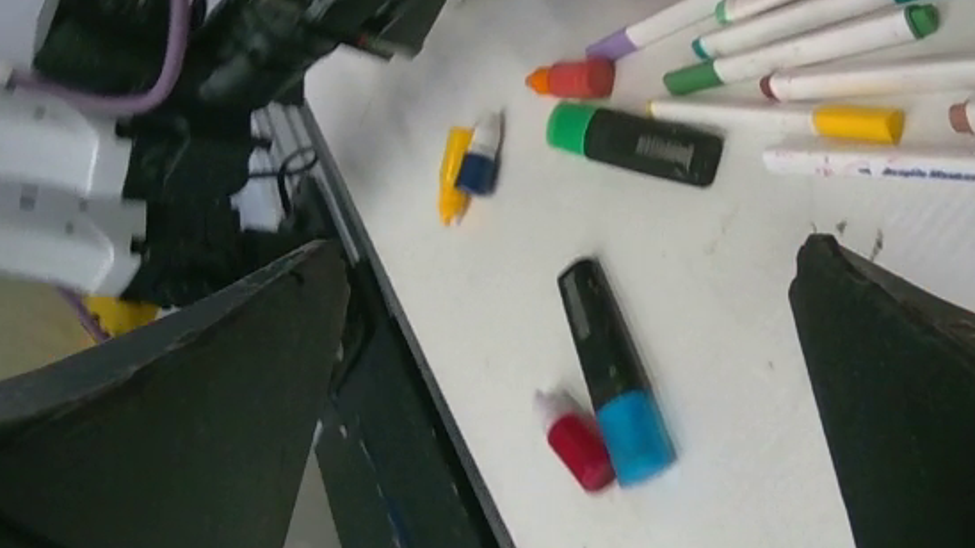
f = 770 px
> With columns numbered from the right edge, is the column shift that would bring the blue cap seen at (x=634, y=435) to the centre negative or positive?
positive
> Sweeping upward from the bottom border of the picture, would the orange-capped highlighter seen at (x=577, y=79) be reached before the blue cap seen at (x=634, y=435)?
no
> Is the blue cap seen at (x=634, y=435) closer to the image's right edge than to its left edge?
yes
